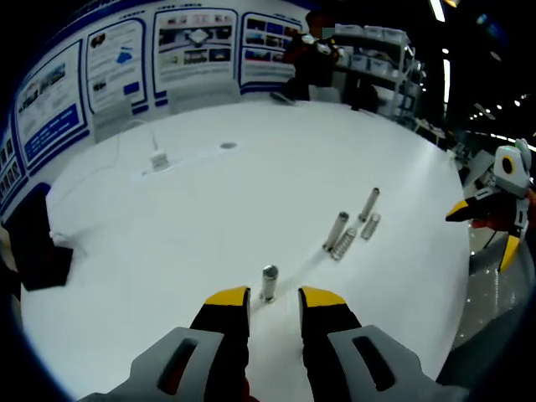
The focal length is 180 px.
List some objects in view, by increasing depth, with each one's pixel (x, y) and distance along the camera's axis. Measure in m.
1. silver metal cylinder: [270, 273], 0.121 m
2. silver metal cylinder: [342, 218], 0.169 m
3. silver metal cylinder: [342, 245], 0.207 m
4. silver metal cylinder: [374, 194], 0.213 m
5. silver metal cylinder: [371, 225], 0.231 m
6. white power adapter: [159, 161], 0.300 m
7. white chair: [182, 99], 0.715 m
8. white chair: [330, 95], 1.253 m

